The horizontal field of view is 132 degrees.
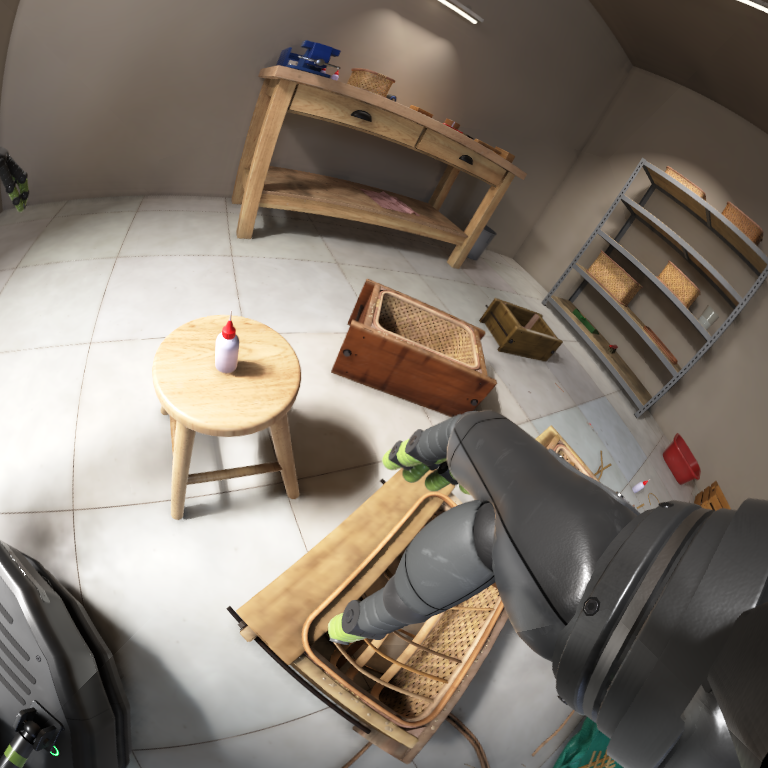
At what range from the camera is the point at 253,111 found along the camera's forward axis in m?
1.262

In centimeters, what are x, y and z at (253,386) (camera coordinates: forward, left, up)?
(49.5, 20.5, -0.4)

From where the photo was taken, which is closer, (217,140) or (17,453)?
(17,453)

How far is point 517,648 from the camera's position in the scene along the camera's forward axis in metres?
0.608

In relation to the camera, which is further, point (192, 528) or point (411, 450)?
point (192, 528)

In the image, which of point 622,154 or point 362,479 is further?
point 622,154

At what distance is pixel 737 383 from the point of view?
143.5 cm

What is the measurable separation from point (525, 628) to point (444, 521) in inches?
1.65

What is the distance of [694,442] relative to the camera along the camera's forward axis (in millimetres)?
1753

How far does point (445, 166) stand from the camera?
2.016 metres

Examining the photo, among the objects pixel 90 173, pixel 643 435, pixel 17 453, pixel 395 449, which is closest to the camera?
pixel 395 449

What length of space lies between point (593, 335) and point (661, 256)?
0.928m

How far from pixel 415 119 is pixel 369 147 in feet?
2.276

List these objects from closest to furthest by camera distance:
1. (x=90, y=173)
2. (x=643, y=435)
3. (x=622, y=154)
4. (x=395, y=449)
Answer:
(x=395, y=449) → (x=90, y=173) → (x=643, y=435) → (x=622, y=154)

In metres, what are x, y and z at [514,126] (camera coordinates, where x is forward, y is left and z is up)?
(1.864, -0.996, 1.966)

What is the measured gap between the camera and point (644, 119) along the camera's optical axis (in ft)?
5.194

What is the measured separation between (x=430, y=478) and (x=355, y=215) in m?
1.608

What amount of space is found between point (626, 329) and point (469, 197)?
169.3 centimetres

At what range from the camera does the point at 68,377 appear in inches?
23.57

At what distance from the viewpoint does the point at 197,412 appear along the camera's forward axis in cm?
42.1

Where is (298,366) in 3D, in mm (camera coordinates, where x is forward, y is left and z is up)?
(559, 147, 30)

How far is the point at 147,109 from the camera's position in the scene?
0.959m

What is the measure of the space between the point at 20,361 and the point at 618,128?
4.079 meters
